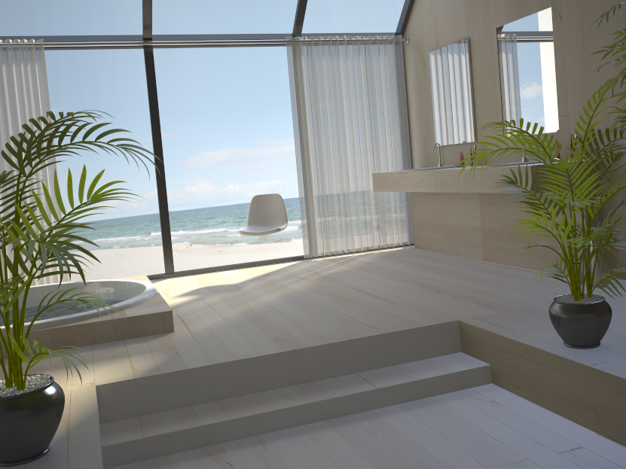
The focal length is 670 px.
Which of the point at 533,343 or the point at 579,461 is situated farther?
the point at 533,343

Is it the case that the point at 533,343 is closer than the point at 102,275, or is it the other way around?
the point at 533,343

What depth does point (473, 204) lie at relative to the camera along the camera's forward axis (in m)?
5.50

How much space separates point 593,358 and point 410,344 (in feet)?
3.22

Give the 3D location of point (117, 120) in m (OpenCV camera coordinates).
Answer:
(-4.56, -2.66, 15.57)

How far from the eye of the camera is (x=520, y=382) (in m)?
3.09

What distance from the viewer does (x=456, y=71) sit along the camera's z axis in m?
5.69

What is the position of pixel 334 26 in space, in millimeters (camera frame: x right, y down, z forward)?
(538, -5130, 16231)

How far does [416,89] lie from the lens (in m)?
6.45

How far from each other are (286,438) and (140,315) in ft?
4.36

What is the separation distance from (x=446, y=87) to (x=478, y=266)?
1.72 m

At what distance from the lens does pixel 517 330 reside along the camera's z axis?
3.25 metres

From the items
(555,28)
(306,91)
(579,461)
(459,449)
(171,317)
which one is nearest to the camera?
(579,461)

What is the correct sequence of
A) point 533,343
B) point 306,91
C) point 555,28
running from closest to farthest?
point 533,343 → point 555,28 → point 306,91

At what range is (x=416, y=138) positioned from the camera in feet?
21.5

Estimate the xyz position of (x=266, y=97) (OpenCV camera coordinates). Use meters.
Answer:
(-1.15, -3.37, 16.27)

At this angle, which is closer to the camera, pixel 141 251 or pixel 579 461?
pixel 579 461

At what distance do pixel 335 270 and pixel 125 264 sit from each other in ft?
36.9

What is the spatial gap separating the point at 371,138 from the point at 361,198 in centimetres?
59

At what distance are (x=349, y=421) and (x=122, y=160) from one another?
45.0 feet

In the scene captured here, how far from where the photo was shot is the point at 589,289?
2.89m

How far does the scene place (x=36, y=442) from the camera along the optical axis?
2.19 metres

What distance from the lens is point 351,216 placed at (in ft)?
21.0
